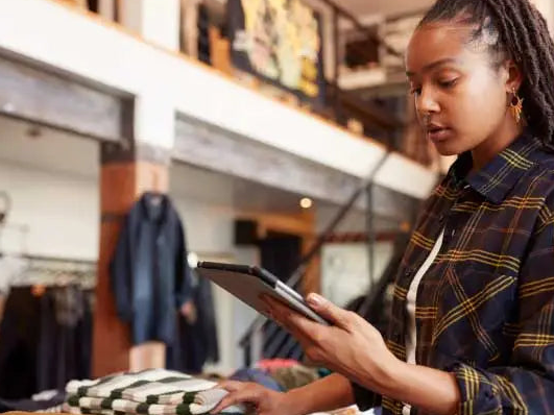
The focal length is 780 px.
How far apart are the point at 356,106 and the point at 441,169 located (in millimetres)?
1345

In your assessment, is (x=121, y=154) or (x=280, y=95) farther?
(x=280, y=95)

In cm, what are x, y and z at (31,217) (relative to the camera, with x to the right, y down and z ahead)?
(-207, 8, 658)

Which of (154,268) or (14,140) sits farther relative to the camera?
(14,140)

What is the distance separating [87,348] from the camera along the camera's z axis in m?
6.06

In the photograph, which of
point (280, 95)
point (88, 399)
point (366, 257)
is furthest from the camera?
point (366, 257)

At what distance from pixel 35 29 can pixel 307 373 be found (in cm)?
213

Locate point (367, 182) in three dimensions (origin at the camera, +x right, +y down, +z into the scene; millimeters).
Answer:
(758, -205, 6574)

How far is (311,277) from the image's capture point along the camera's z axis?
8815 millimetres

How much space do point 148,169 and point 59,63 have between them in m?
0.79

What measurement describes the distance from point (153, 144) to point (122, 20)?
2.25 ft

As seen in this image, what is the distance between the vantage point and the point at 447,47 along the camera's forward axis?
3.51 ft

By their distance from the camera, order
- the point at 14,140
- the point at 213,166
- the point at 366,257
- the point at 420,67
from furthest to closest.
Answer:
the point at 366,257 → the point at 14,140 → the point at 213,166 → the point at 420,67

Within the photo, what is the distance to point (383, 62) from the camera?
9.03 metres

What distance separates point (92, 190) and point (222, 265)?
20.9 feet

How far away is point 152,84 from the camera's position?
4.10m

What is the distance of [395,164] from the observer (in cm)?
717

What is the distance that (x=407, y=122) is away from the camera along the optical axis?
389 inches

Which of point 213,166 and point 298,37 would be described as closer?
point 213,166

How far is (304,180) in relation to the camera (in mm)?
5753

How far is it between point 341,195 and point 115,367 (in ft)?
9.52

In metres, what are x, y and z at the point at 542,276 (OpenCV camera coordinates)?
(0.32, 0.08, 0.95)

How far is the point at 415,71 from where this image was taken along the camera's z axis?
43.3 inches
